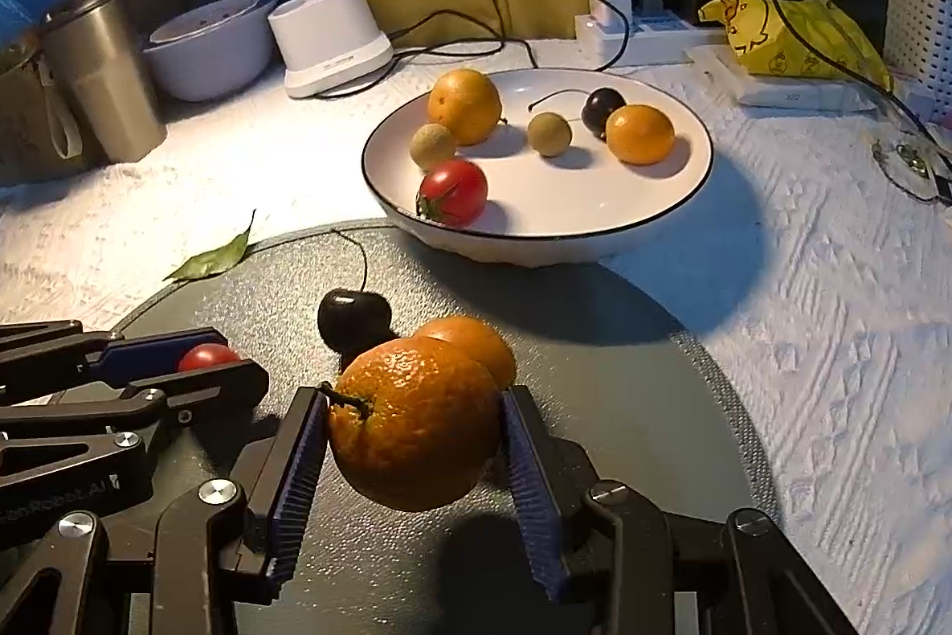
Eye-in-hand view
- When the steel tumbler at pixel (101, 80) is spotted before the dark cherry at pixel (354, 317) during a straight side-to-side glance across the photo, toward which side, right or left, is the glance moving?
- Right
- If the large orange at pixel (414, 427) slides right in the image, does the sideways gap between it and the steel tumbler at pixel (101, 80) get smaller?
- No
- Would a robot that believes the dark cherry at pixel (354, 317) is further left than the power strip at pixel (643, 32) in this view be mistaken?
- No
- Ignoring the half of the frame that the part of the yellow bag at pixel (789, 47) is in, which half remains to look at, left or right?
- Left
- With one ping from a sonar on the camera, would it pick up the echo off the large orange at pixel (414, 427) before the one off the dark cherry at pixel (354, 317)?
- Yes
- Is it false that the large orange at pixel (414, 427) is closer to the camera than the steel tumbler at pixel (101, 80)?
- No
